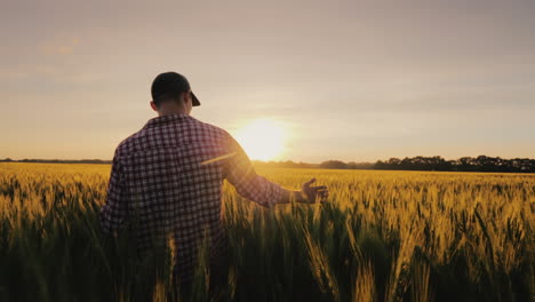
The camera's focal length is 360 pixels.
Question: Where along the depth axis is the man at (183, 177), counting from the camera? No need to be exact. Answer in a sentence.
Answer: The man at (183, 177) sits 1.5 m from the camera.

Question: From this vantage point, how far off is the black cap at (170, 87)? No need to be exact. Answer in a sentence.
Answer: From the viewpoint of this photo, the black cap at (170, 87) is 1.6 m away.

